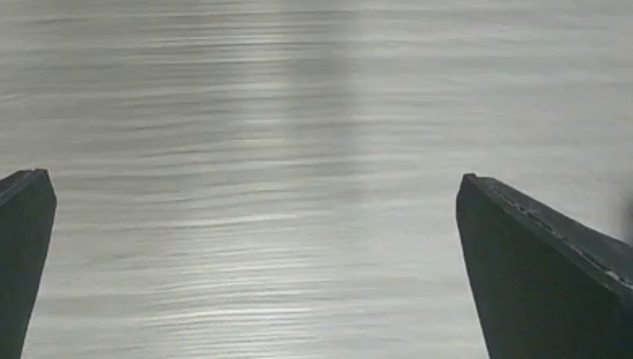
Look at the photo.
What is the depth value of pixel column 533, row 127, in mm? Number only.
287

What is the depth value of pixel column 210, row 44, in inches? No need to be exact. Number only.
10

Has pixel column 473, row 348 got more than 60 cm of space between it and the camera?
no

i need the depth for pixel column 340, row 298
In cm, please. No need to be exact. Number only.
28

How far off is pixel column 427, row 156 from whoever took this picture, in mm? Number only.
281

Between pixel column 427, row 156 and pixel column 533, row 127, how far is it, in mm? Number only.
45

